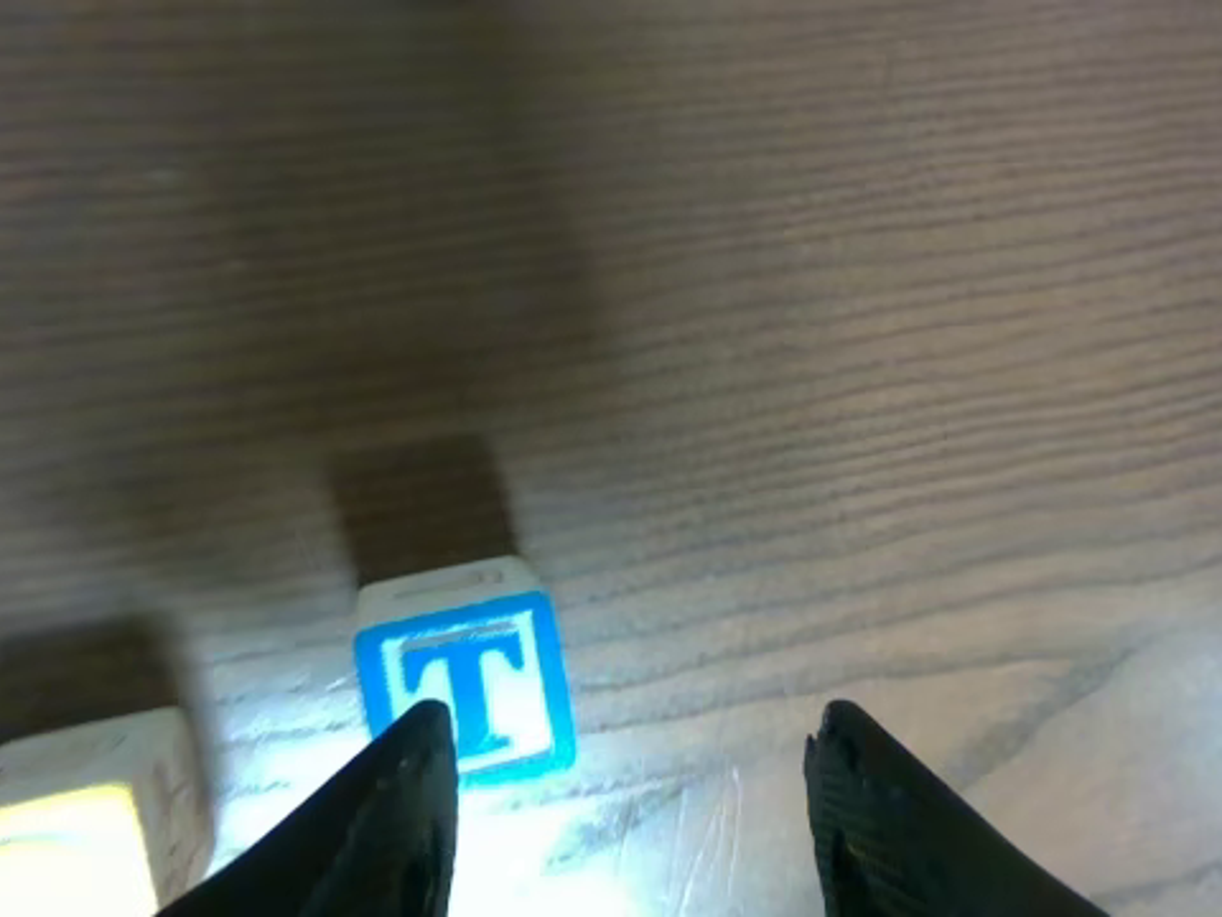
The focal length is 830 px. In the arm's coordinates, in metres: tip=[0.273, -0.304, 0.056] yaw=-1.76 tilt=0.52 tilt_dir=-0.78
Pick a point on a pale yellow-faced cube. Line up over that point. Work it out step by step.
Pale yellow-faced cube: at (64, 836)
Spot straight below the gripper: (555, 672)
Error right in the image ≈ -0.066 m
Error up in the image ≈ -0.017 m
Image right, in the arm's axes = (cos(yaw), sin(yaw)) = (cos(-1.76), sin(-1.76)) = (-0.188, -0.982)
Image up, in the arm's axes = (-sin(yaw), cos(yaw)) = (0.982, -0.188)
Move = error right × image right + error up × image up = -0.066 × (-0.188, -0.982) + (-0.017) × (0.982, -0.188) = (-0.004, 0.068) m
Target = tip + move = (0.273, -0.304) + (-0.004, 0.068) = (0.269, -0.236) m
Distance to move = √((-0.004)² + 0.068²) = 0.068 m
Lined up before the move (within 0.02 m)? 0.068 ≥ 0.02, so no
